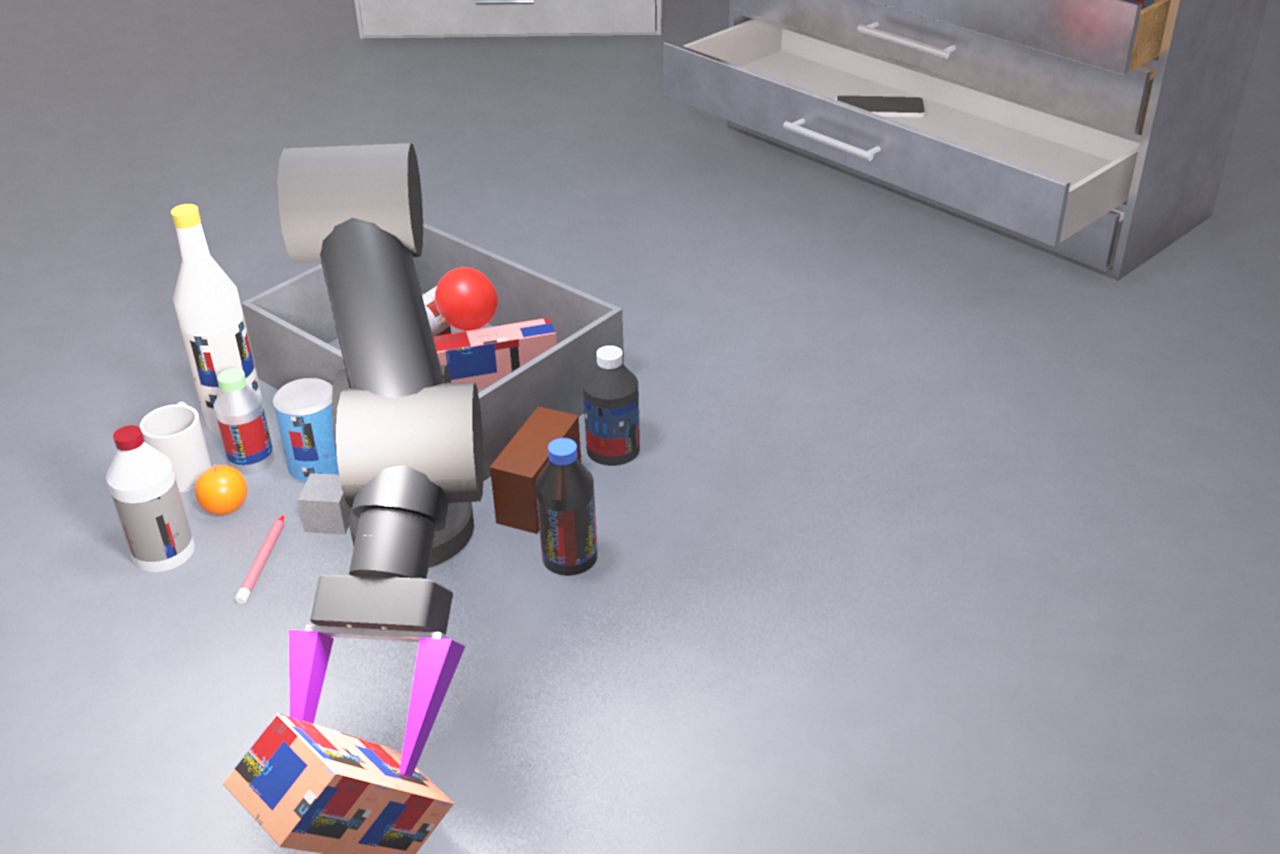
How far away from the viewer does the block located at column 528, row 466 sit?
Around 1.52 metres.
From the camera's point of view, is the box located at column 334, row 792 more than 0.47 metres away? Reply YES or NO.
YES
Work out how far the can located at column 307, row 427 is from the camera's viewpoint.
I'd say 1.59 metres.
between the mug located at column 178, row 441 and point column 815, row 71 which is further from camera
It's point column 815, row 71.
